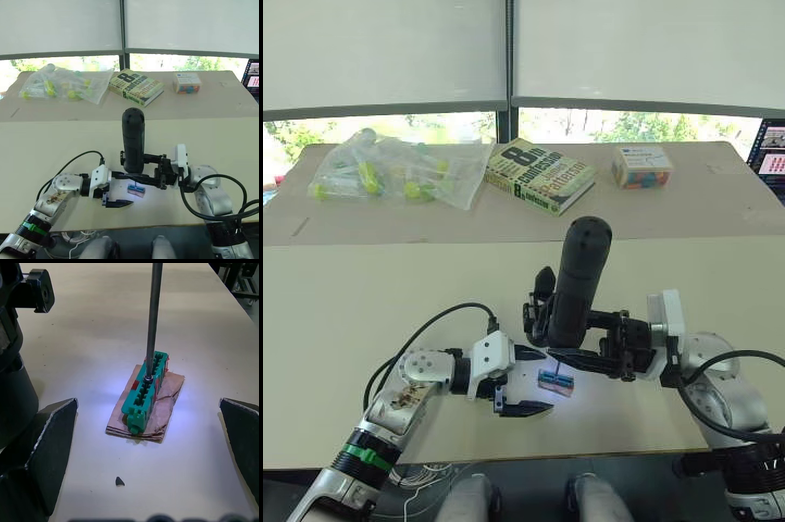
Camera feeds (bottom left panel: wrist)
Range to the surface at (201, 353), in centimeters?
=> 15.3 centimeters
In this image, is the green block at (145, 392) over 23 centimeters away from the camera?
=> nope
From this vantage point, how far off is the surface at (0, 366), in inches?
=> 2.9 inches
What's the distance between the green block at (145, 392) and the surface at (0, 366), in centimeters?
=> 6.2 centimeters
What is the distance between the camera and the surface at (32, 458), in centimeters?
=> 6.0 centimeters
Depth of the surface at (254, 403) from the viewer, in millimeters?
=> 119 millimeters
